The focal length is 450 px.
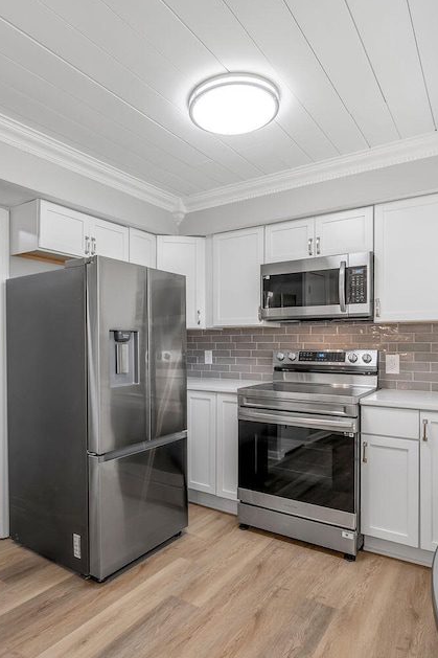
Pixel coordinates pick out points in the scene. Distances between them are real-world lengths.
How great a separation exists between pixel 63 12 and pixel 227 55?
662mm

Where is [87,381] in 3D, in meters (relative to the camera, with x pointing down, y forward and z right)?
(0.28, 2.30, -0.70)

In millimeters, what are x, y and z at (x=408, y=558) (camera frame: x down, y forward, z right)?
(1331, 2578, 1089)

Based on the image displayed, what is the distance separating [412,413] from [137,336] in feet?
5.28

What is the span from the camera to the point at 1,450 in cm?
280

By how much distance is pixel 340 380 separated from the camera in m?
3.25

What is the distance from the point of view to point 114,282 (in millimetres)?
2414

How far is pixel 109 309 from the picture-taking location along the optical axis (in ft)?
7.80

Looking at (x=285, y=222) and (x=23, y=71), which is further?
(x=285, y=222)

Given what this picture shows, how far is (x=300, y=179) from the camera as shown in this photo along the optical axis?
3.25m

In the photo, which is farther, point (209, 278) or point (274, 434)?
point (209, 278)

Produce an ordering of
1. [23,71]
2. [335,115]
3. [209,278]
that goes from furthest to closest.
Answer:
[209,278], [335,115], [23,71]

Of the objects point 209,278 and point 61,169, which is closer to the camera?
point 61,169

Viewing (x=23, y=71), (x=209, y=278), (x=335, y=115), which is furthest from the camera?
(x=209, y=278)

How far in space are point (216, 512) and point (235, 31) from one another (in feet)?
9.74

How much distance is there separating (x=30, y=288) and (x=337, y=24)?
1987 millimetres

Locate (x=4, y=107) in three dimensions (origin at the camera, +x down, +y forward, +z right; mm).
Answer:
(-1110, 2256, -1084)

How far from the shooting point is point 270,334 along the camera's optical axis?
3.70 m

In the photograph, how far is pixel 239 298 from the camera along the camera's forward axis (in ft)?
11.8

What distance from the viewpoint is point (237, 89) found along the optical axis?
6.78ft

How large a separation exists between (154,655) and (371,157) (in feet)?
9.73

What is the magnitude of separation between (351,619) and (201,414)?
1685mm

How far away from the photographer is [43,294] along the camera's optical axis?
2544 mm
